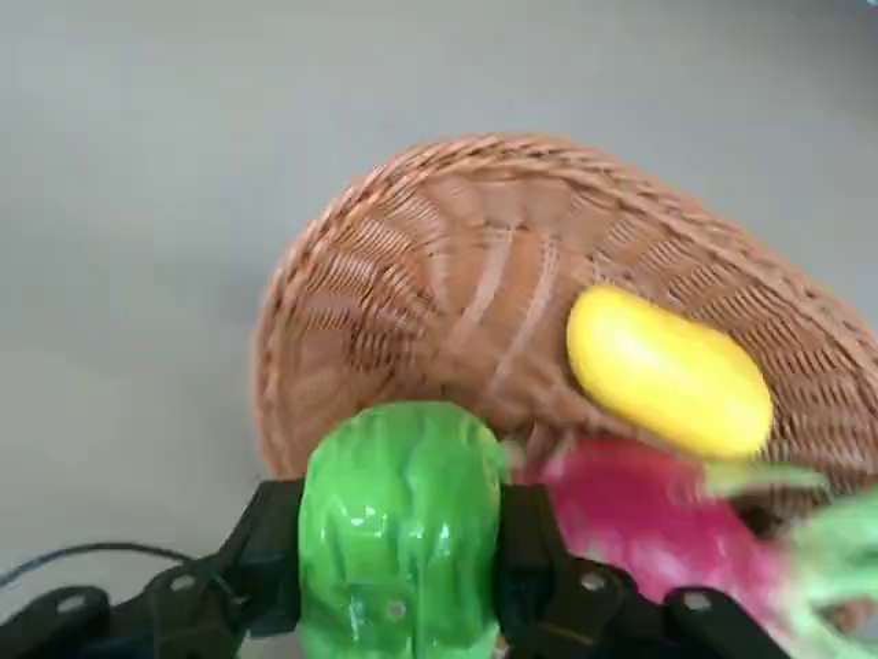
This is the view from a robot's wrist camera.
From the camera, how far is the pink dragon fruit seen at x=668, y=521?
~22.2 cm
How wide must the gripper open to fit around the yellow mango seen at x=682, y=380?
~5.8 cm
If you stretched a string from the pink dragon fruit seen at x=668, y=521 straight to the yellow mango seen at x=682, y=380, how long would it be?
~6.8 cm
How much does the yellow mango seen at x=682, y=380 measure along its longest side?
~11.2 cm
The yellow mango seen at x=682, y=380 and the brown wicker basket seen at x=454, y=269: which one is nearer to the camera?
The yellow mango
